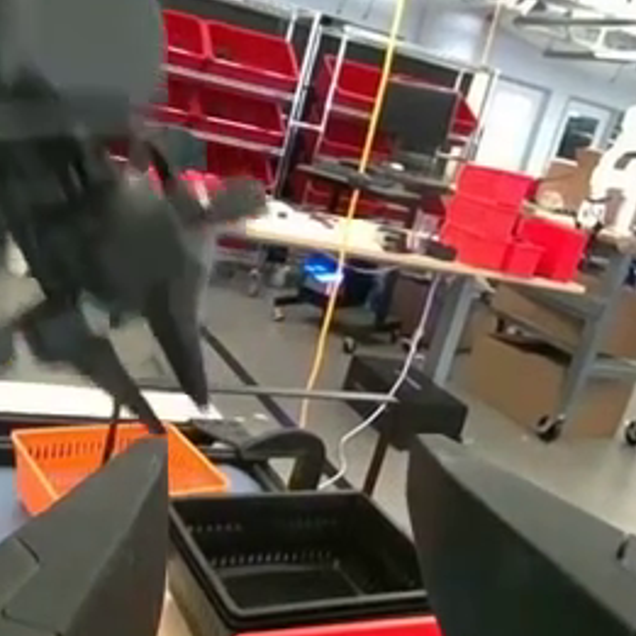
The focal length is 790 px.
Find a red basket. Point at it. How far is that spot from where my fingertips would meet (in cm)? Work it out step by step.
Where the fingertips would meet: pixel (287, 463), depth ≈ 10.9 cm
Red basket: pixel (247, 54), depth ≈ 423.0 cm
Forward = object depth - fingertip depth = 423.0 - 10.9 = 412.1 cm
Right of the fingertips ≈ 18.6 cm
Down from the fingertips ≈ -149.6 cm
Straight-line distance = sqrt(forward^2 + right^2 + down^2) = sqrt(412.1^2 + 18.6^2 + (-149.6)^2) = 438.8 cm
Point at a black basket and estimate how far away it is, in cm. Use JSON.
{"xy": [296, 559], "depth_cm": 52.2}
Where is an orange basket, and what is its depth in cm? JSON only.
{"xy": [57, 452], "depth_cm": 66.5}
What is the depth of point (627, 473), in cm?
324.5
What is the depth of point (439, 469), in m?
0.09
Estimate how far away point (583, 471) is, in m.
3.17
